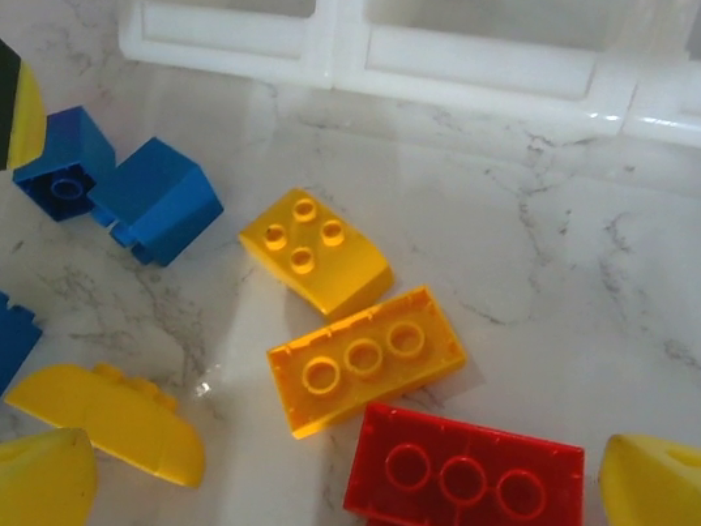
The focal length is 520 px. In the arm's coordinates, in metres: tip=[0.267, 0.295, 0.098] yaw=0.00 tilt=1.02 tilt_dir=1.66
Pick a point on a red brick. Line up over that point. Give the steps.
Red brick: pixel (462, 479)
Where the gripper would land: (380, 510)
Error right in the image ≈ 0.024 m
Error up in the image ≈ 0.008 m
Image right, in the arm's axes = (cos(yaw), sin(yaw)) = (cos(0.00), sin(0.00)) = (1.000, 0.000)
Image up, in the arm's axes = (-sin(yaw), cos(yaw)) = (0.000, 1.000)
Move = error right · image right + error up · image up = 0.024 · (1.000, 0.000) + 0.008 · (0.000, 1.000) = (0.024, 0.008) m
New position = tip + move = (0.267, 0.295) + (0.024, 0.008) = (0.291, 0.303) m
Distance to move = √(0.024² + 0.008²) = 0.025 m
Lined up before the move (within 0.02 m)? 0.025 ≥ 0.02, so no
